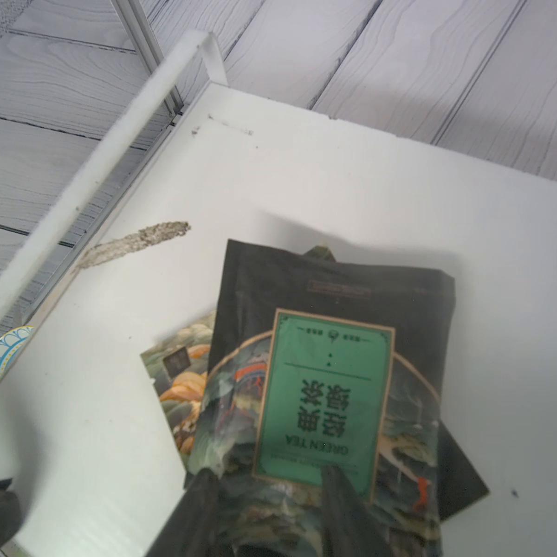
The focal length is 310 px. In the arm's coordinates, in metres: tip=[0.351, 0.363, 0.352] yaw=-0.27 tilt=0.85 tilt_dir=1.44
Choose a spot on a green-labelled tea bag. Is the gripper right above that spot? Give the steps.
Green-labelled tea bag: pixel (326, 395)
Spot straight below the gripper: (274, 474)
Gap right in the picture ≈ 0.016 m
Gap up in the picture ≈ 0.021 m
Picture right, in the arm's axes = (cos(yaw), sin(yaw)) = (cos(-0.27), sin(-0.27)) = (0.964, -0.267)
Picture up, in the arm's axes = (-sin(yaw), cos(yaw)) = (0.267, 0.964)
Move = gap right × picture right + gap up × picture up = 0.016 × (0.964, -0.267) + 0.021 × (0.267, 0.964) = (0.021, 0.016) m
New position = tip + move = (0.351, 0.363) + (0.021, 0.016) = (0.372, 0.379) m
Length of the move = √(0.021² + 0.016²) = 0.026 m
Lined up (within 0.02 m)? 0.026 ≥ 0.02, so no
